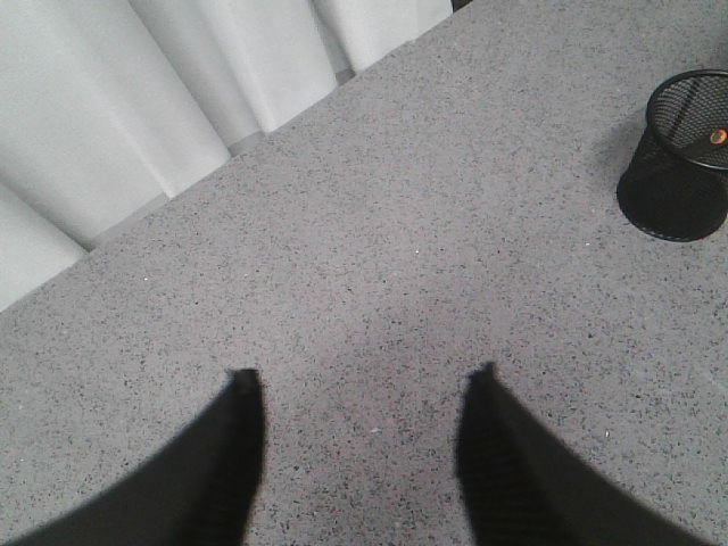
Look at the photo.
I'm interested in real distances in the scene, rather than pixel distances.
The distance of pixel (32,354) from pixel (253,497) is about 44.9 cm.
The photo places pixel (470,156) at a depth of 50.6 cm.
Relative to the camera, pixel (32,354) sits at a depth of 46.7 cm.
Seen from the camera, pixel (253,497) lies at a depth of 9.9 cm.
